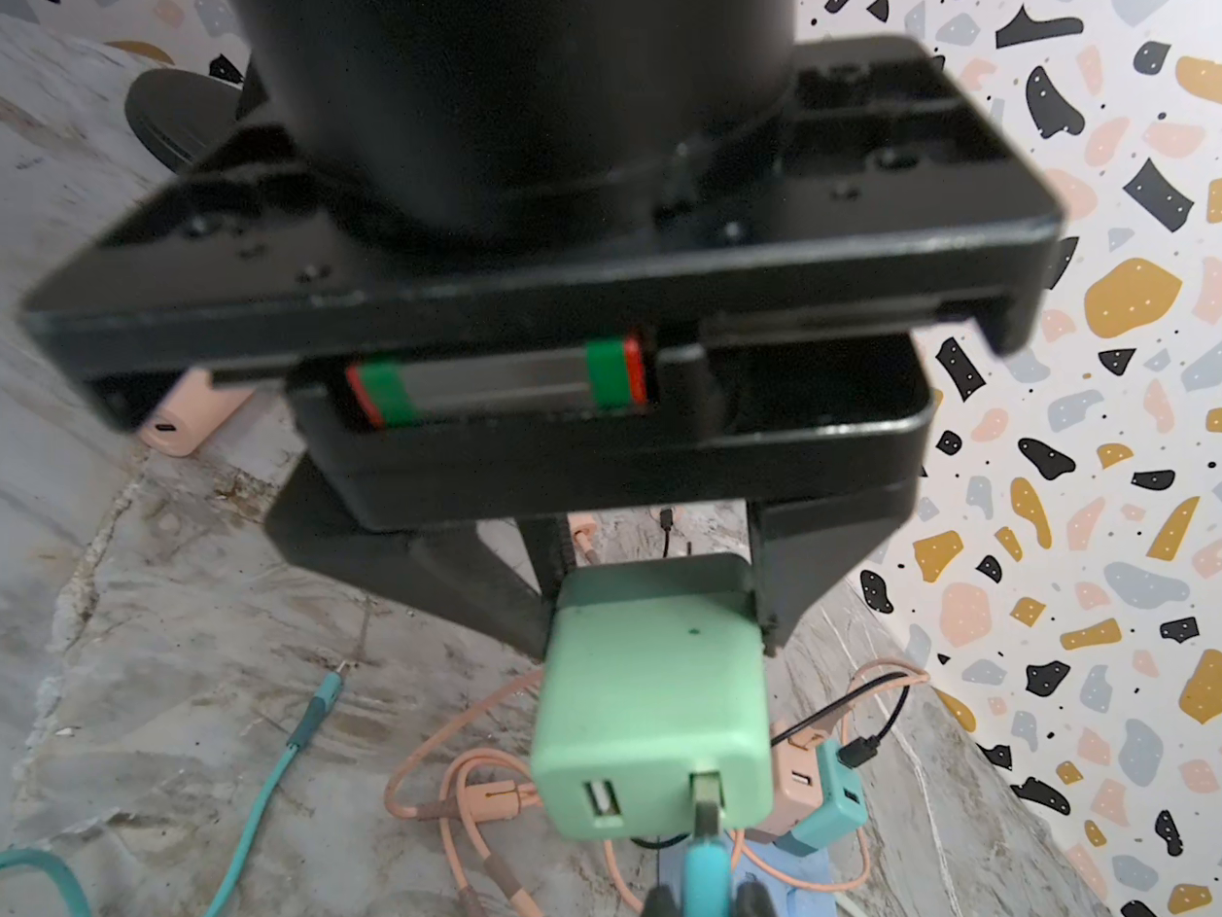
**For my lab report, what is the width of the light green charger? Reply in plain English.**
The true width of the light green charger is 39 millimeters.

